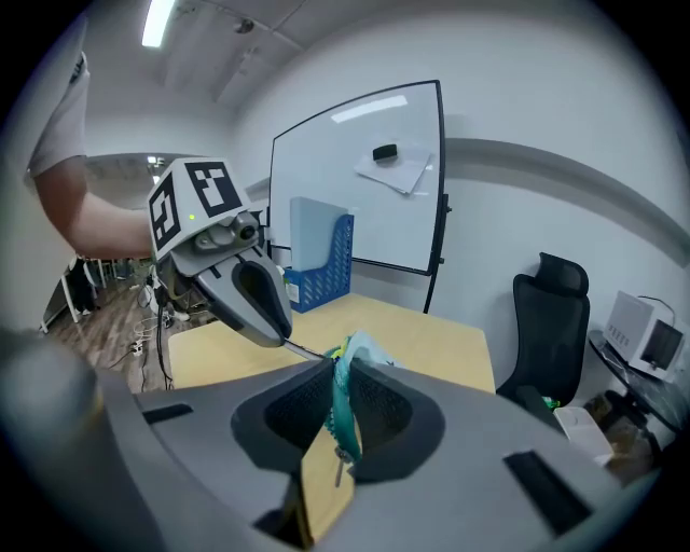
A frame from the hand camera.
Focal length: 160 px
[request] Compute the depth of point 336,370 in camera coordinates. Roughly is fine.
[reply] 10 centimeters from the camera.
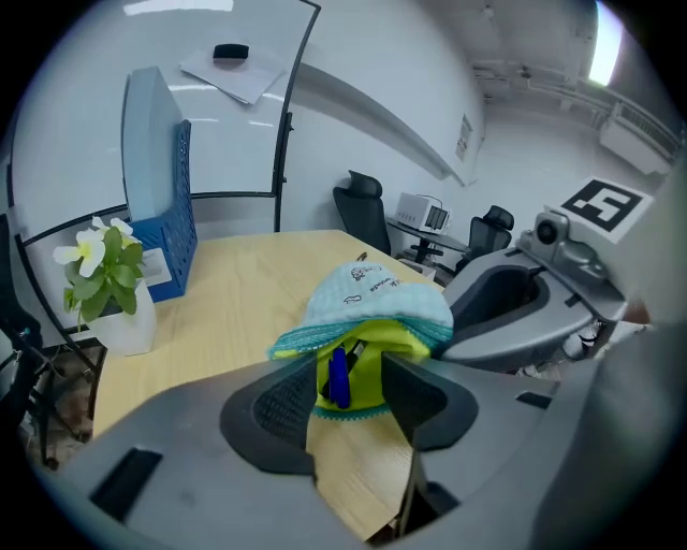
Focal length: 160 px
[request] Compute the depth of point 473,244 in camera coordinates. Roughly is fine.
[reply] 140 centimeters from the camera.
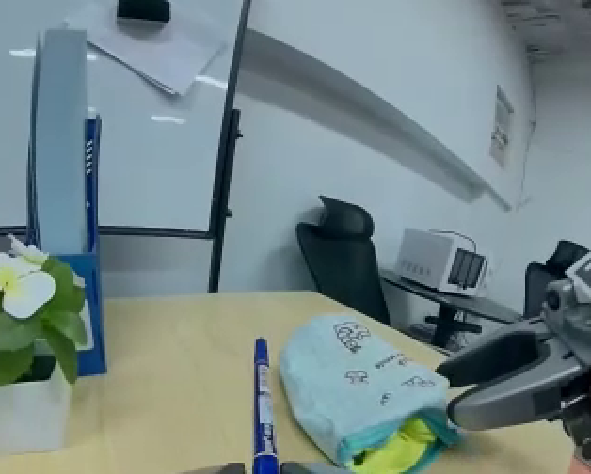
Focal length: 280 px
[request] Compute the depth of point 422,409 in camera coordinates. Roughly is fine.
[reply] 17 centimeters from the camera.
